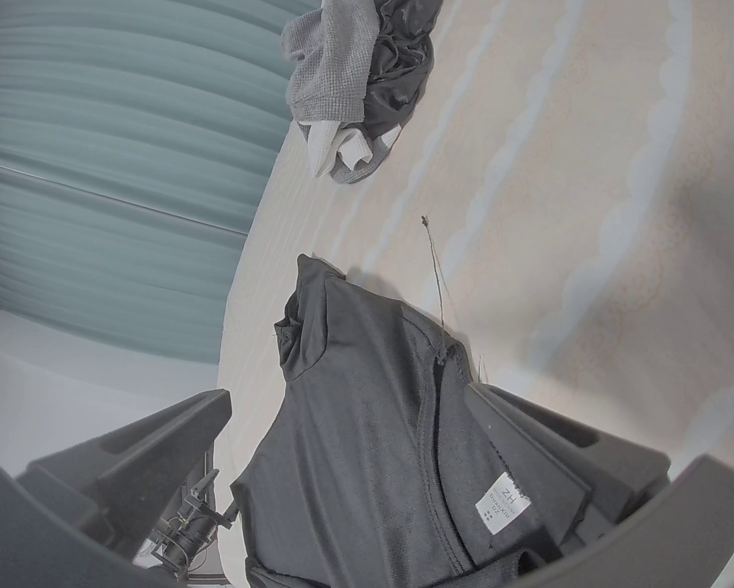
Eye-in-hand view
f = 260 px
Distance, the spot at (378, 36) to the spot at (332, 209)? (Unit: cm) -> Best guess: 21.6cm.
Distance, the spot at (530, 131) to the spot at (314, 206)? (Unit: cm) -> Best guess: 34.0cm.
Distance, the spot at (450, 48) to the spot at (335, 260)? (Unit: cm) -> Best guess: 25.9cm.
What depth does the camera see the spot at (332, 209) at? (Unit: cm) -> 33.2cm or so.
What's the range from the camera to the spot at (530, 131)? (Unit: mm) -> 119mm or so.
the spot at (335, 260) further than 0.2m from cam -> Yes.
